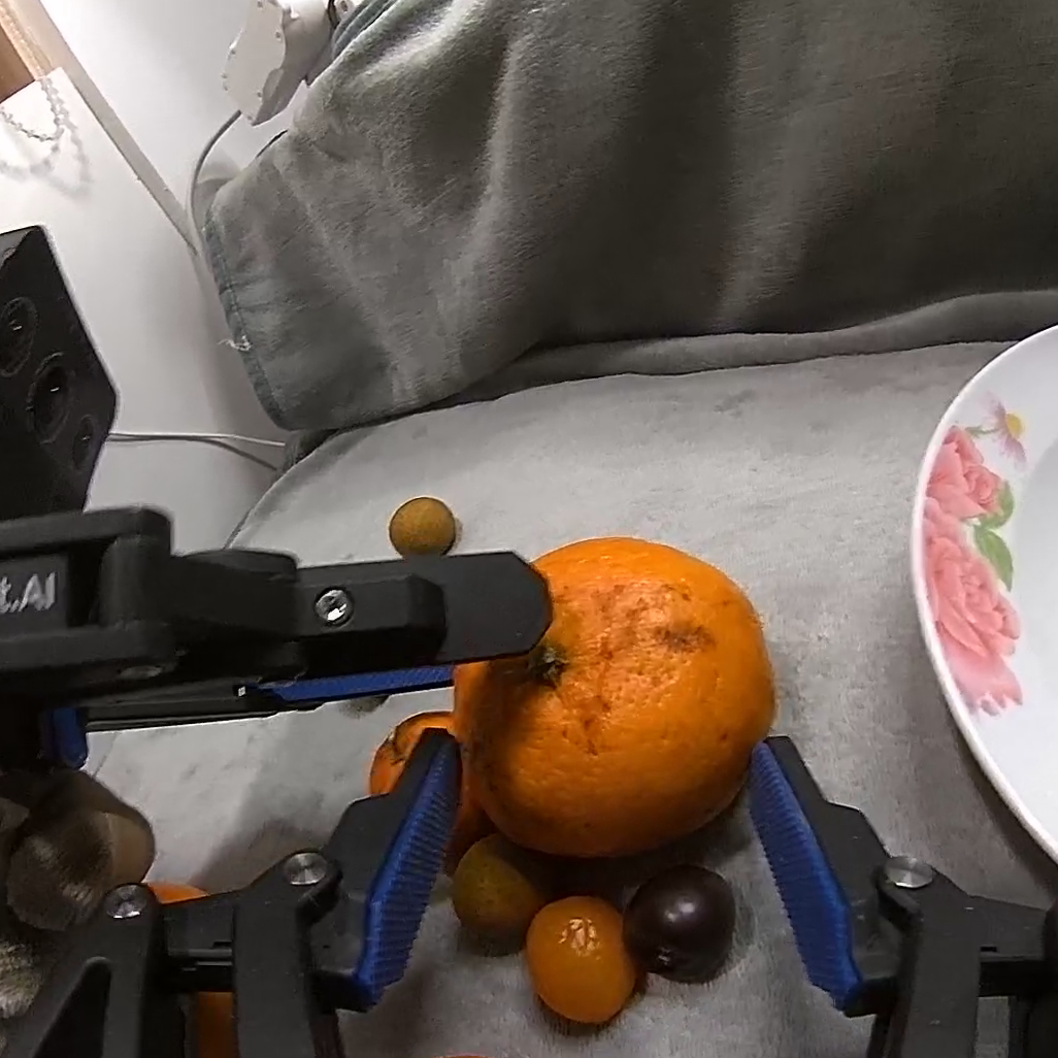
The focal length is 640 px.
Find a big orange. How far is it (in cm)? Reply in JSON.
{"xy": [608, 741], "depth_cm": 11.1}
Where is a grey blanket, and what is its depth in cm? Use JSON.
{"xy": [557, 155], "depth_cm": 20.1}
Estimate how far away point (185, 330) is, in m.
0.345
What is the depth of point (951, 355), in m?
0.195
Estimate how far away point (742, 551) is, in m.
0.184
